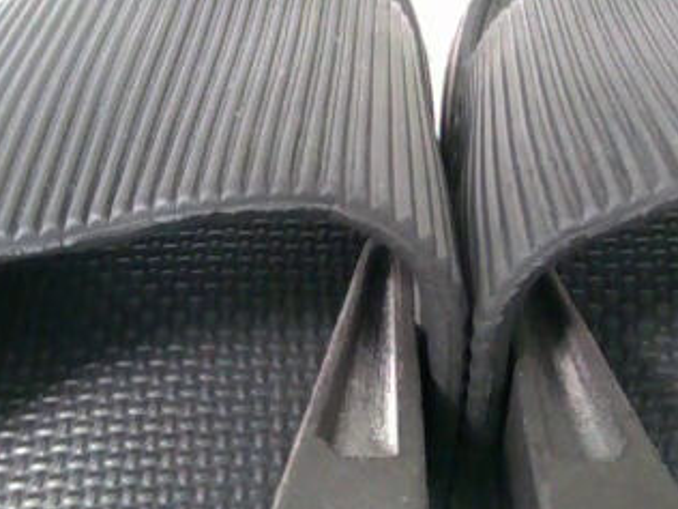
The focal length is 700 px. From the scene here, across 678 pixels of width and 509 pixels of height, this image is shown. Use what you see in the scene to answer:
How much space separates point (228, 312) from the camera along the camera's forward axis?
0.121 metres

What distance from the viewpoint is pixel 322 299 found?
12.0 cm

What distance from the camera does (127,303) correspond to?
0.124 meters

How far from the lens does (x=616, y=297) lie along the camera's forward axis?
11.5cm

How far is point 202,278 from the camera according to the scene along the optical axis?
12.7 cm

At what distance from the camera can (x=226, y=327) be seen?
0.119 metres

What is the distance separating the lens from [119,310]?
0.403 ft

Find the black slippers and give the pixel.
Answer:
(211, 110)
